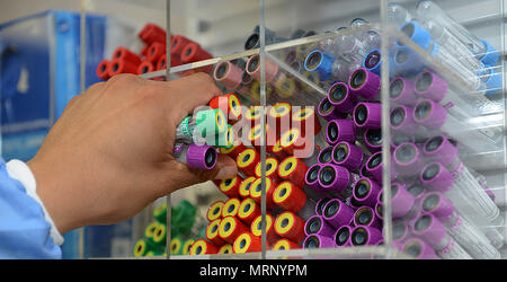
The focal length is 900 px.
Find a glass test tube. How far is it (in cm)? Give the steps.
Pixel: (460, 227)
Edge pixels: (425, 195), (498, 258)
Apparent span = sqrt((498 - 425)^2 + (258 - 195)^2) = 96 px
Real span ≈ 5.7 cm
Distance = focal length * real span / apparent span = 900 * 5.7 / 96 = 53.4 cm
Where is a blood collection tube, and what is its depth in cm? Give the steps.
Pixel: (461, 181)
Edge pixels: (428, 139), (501, 237)
Apparent span = sqrt((501 - 428)^2 + (237 - 139)^2) = 122 px
Real span ≈ 7.3 cm
Distance = focal length * real span / apparent span = 900 * 7.3 / 122 = 53.9 cm
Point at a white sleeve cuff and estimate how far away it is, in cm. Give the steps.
Pixel: (30, 190)
Edge pixels: (12, 160), (62, 243)
Apparent span = sqrt((62 - 12)^2 + (243 - 160)^2) = 97 px
Real span ≈ 5.9 cm
Distance = focal length * real span / apparent span = 900 * 5.9 / 97 = 54.7 cm
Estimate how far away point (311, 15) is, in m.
0.76
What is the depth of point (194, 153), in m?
0.59
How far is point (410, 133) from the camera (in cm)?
52.6
